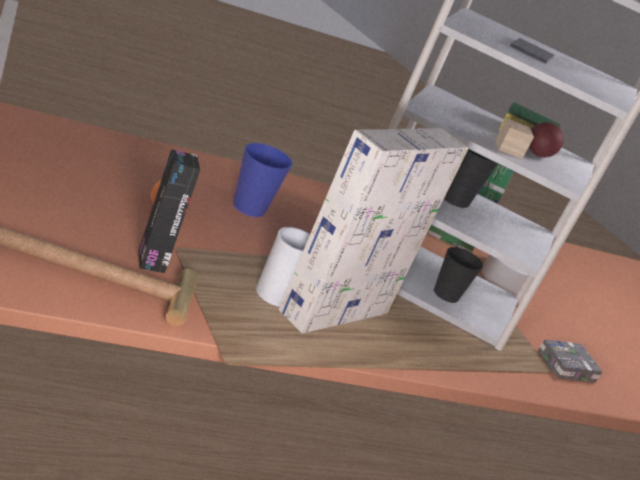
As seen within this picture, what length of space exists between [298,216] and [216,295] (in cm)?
35.9

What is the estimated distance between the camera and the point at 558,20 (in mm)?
5132

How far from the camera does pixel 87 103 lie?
392.1cm

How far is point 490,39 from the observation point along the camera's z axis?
143.5 cm

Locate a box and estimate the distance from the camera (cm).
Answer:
(570,361), 155.7 cm

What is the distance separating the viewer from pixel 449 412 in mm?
2983

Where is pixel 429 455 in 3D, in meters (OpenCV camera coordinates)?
(0.321, 0.632, 2.761)

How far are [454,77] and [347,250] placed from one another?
459.1 centimetres

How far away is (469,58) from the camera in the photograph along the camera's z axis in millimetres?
5640

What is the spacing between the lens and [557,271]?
191.2 centimetres

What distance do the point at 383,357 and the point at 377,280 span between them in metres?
0.12

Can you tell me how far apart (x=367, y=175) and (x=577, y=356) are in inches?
22.18

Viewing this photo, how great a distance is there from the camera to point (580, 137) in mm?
5029

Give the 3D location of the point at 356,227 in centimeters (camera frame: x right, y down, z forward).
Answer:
(5.1, -1.7, 130.6)

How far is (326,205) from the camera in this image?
4.331ft

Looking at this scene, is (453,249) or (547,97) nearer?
(453,249)

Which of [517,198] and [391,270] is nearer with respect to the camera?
[391,270]

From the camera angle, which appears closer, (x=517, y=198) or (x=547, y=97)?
(x=517, y=198)
